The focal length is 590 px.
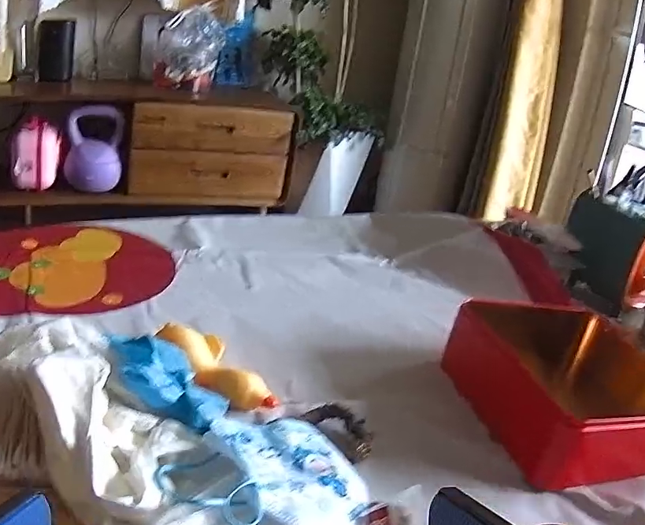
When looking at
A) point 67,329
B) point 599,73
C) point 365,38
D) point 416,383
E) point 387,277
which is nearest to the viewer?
point 67,329

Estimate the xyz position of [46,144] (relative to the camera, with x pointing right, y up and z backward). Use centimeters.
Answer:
(-77.4, 36.0, -154.1)

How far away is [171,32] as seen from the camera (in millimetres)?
1662

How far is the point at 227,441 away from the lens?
0.316 meters

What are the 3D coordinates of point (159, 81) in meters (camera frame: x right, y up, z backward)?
(-0.486, 0.574, -1.730)

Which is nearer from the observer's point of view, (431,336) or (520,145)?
(431,336)

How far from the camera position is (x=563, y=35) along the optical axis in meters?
1.707

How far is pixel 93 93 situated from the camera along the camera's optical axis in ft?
5.160

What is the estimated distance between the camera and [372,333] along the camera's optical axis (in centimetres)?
54.9

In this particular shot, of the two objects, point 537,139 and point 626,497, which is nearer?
point 626,497

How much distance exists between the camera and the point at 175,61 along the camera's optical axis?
1.691 m

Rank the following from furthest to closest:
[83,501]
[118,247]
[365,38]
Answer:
[365,38] > [118,247] > [83,501]

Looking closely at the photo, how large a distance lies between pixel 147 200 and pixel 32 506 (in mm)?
1683

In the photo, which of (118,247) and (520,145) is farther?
(520,145)

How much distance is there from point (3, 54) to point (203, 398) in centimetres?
169.3

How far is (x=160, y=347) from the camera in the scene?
38.5 centimetres

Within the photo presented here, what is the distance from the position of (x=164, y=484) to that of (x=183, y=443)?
35 millimetres

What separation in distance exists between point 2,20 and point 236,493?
5.634 feet

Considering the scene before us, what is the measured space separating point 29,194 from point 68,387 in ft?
4.931

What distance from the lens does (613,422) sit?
14.57 inches

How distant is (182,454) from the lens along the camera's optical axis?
0.312 metres

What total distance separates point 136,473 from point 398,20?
1945 millimetres

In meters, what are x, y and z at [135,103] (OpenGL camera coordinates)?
(-0.514, 0.465, -1.584)
